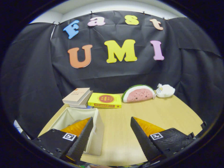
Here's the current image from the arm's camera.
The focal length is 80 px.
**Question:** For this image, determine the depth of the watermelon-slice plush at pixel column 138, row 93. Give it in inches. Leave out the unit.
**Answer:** 23.4

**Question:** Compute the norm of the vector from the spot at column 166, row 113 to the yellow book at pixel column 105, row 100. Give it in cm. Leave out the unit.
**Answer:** 49.4

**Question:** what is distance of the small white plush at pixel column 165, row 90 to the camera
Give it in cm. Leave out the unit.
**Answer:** 57.3

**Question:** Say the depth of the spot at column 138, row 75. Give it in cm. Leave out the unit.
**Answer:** 86.5

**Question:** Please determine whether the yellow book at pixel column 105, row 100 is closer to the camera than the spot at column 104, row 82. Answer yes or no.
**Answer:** yes

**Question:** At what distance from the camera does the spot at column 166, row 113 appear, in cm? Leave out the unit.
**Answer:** 40.0

